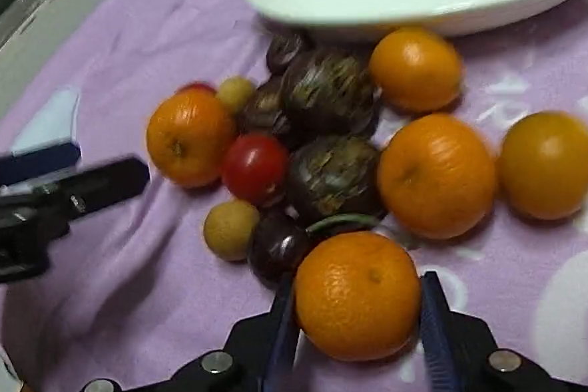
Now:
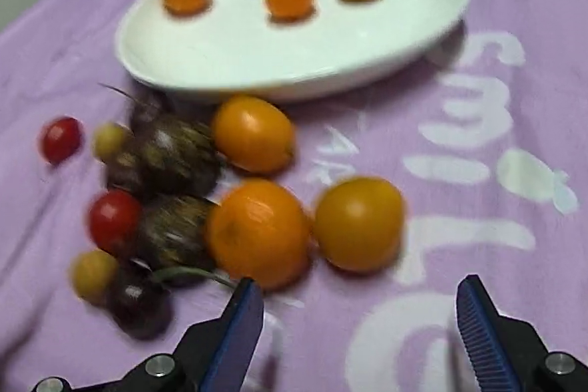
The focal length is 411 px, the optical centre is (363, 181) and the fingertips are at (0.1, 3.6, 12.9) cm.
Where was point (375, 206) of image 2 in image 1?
[569, 143]
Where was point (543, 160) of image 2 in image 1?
out of view
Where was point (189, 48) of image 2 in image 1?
out of view
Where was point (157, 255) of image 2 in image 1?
[312, 202]
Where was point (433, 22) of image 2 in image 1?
out of view
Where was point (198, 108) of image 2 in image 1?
[345, 47]
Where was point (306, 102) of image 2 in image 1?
[466, 36]
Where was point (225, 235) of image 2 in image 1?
[401, 175]
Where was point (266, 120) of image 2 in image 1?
[432, 52]
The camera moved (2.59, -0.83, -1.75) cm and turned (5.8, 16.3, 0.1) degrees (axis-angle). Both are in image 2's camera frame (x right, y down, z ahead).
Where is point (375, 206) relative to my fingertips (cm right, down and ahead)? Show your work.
Same point in image 1: (569, 143)
Lens distortion: too large to triangulate
Estimated depth ≈ 14.6 cm
Right of the camera = (x - centre x) * depth / focal length = (375 - 363) * 14.6 / 411 = 0.4 cm
Down from the camera = (y - centre y) * depth / focal length = (206 - 181) * 14.6 / 411 = 0.9 cm
Offset = (right, down, depth) - fingertips = (0.4, 0.9, 14.6) - (0.1, 3.6, 12.9) = (0.3, -2.7, 1.7) cm
Between the fingers? no
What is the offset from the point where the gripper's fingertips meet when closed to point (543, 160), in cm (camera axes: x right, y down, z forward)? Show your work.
Same point in image 1: out of view, so can't triangulate
Estimated depth ≈ 18.9 cm
Right of the camera ≈ 8.8 cm
Down from the camera ≈ -1.0 cm
Offset = (right, down, depth) - fingertips = (8.8, -1.0, 18.9) - (0.1, 3.6, 12.9) = (8.7, -4.6, 6.0) cm
Between the fingers? no
